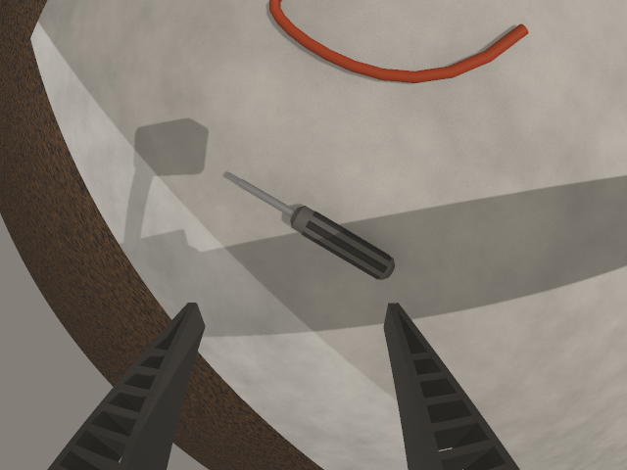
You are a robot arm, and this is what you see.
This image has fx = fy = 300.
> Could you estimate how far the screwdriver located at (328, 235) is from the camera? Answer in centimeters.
Approx. 16.4 cm.
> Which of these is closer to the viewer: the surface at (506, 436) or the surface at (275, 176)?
The surface at (275, 176).
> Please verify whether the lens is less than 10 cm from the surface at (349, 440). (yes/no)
No.
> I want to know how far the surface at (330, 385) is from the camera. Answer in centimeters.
Approx. 24.7 cm.
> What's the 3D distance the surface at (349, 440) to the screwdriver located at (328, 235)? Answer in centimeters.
Approx. 27.6 cm.
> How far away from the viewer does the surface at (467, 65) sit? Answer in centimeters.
Approx. 11.3 cm.
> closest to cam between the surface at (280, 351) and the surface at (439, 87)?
The surface at (439, 87).
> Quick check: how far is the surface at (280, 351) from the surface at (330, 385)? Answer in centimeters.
Approx. 5.8 cm.
